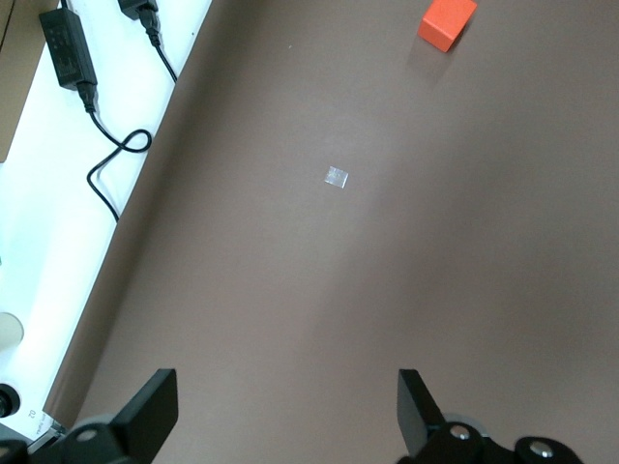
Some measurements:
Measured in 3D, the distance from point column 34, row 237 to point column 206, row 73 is 407 mm.
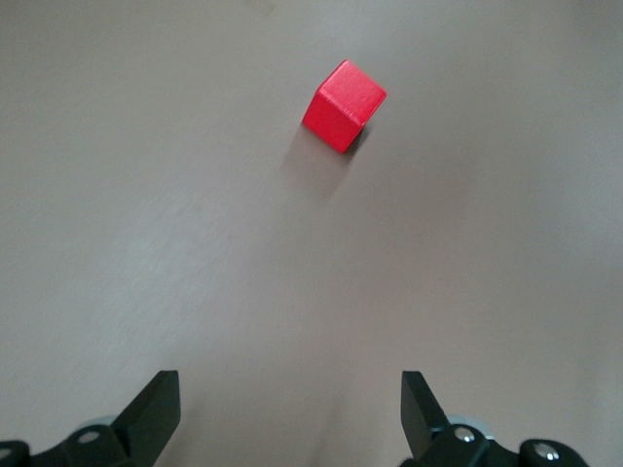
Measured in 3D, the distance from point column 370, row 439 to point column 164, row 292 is 188 mm.
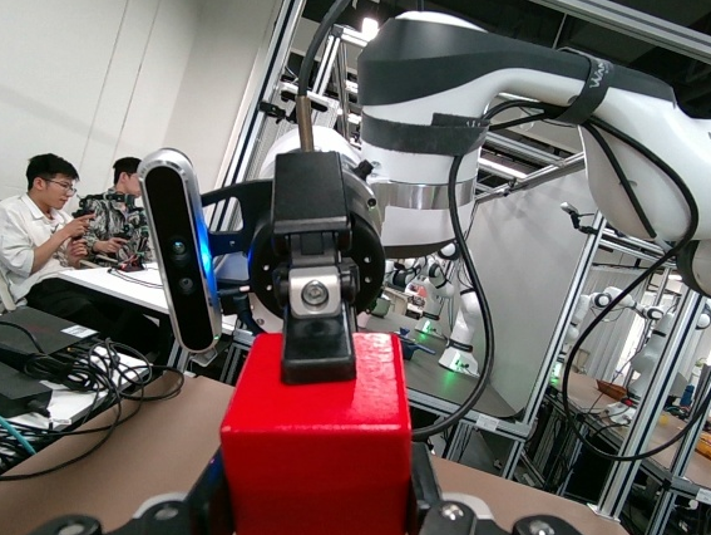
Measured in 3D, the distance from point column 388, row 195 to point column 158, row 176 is 198 mm.
